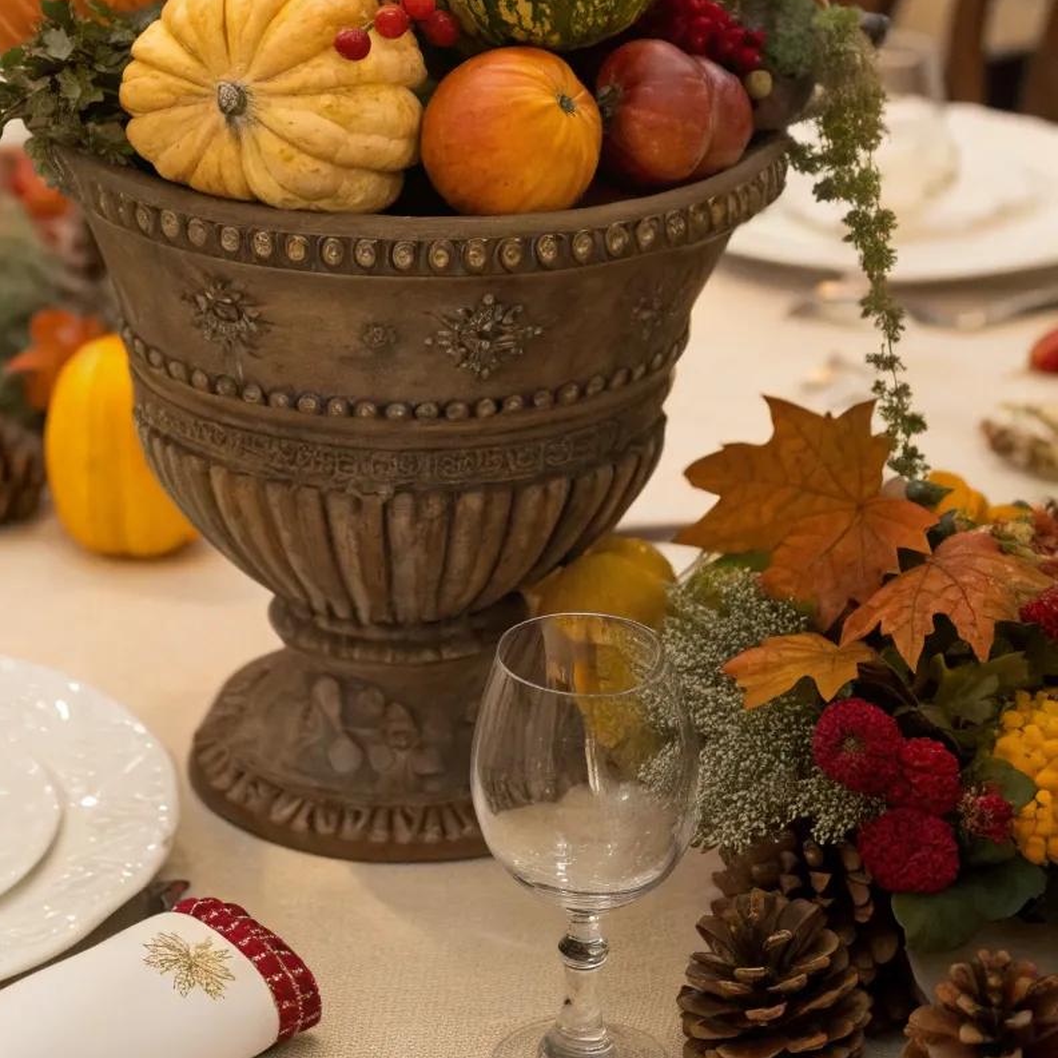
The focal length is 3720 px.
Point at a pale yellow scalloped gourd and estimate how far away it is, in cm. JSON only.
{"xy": [275, 90], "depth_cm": 144.4}
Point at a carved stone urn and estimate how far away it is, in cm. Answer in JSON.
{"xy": [392, 456], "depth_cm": 150.1}
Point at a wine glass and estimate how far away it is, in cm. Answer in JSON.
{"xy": [583, 828], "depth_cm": 137.8}
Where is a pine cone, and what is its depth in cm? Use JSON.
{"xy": [771, 1003], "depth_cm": 139.5}
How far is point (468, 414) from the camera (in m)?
1.491
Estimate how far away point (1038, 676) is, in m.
1.437
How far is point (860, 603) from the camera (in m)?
1.462
